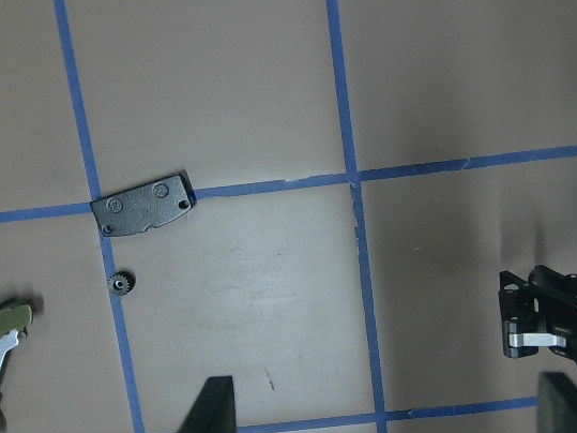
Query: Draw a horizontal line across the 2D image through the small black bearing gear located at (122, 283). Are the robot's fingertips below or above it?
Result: below
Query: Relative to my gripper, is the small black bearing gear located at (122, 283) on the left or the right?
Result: left
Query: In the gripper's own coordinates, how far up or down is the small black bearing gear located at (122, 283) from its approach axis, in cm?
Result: down by 5.0
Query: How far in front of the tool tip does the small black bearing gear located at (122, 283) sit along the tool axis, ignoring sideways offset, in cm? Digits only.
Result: 30.2
